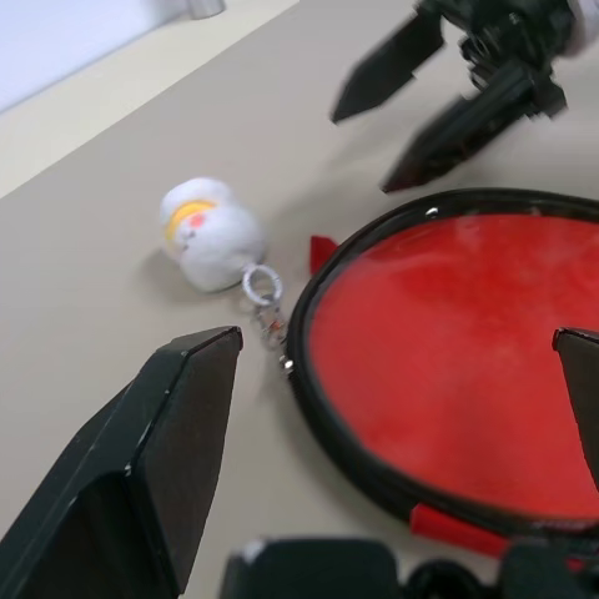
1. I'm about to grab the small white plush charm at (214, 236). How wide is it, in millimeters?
44 millimeters
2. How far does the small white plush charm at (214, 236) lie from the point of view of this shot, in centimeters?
24 centimeters
